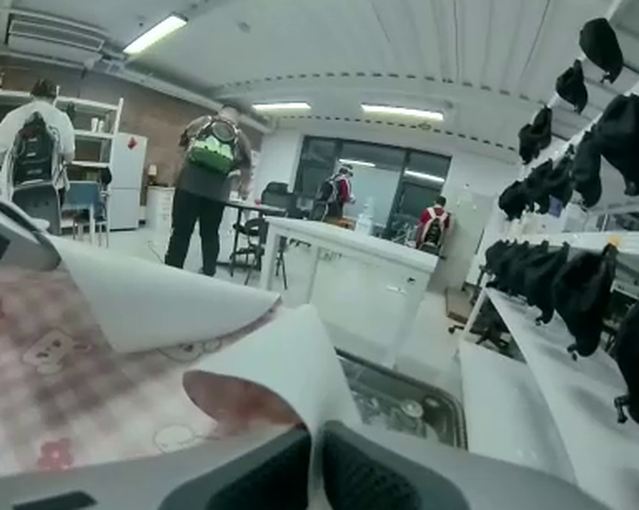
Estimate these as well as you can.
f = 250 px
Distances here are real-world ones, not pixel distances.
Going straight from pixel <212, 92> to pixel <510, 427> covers 5.98 meters.
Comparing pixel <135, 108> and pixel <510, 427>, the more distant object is pixel <135, 108>.
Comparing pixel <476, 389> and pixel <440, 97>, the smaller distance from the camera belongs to pixel <476, 389>.
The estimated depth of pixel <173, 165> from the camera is 4.35 meters.
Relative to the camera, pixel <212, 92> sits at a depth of 4.32 meters.
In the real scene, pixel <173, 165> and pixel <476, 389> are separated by 5.41 meters, point to point.
